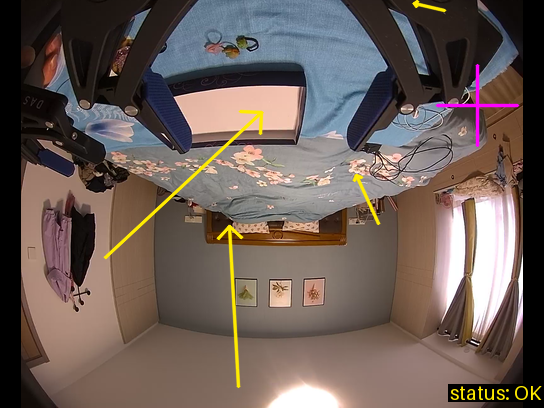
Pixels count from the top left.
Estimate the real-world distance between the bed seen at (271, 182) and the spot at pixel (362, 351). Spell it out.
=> Two hundred thirty-four centimetres.
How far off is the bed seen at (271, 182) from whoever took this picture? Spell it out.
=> Ninety-nine centimetres.
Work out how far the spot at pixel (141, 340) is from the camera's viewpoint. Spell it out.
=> One hundred sixty centimetres.
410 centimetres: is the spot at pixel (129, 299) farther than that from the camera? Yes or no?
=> No.
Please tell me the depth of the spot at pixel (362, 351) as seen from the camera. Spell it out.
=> One hundred sixty-seven centimetres.
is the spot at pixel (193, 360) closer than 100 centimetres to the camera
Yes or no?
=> No.
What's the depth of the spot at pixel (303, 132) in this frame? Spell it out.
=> Forty centimetres.
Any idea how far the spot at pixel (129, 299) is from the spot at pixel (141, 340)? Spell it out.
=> Sixty-one centimetres.
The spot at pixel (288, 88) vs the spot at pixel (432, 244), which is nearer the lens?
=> The spot at pixel (288, 88).
